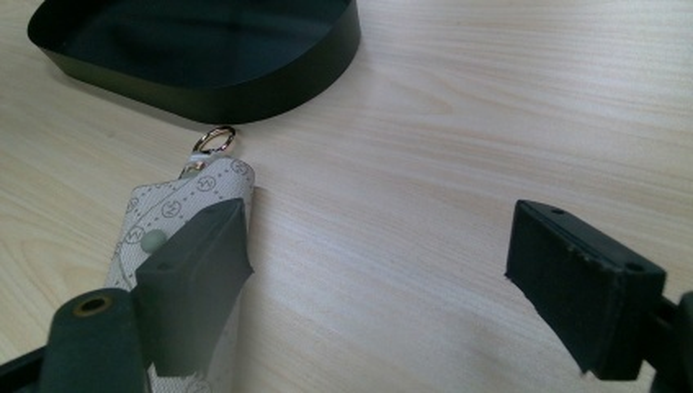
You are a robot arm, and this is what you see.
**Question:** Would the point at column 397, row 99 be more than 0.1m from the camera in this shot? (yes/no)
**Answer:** Yes.

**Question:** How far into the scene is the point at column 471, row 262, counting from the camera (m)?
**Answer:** About 0.149m.

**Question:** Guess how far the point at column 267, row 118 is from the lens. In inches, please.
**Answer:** 8.6in from the camera.

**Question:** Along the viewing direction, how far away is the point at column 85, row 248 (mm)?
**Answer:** It's about 190mm away.

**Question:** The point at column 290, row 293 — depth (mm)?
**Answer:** 156mm, roughly.

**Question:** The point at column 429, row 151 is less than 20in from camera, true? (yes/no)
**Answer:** Yes.

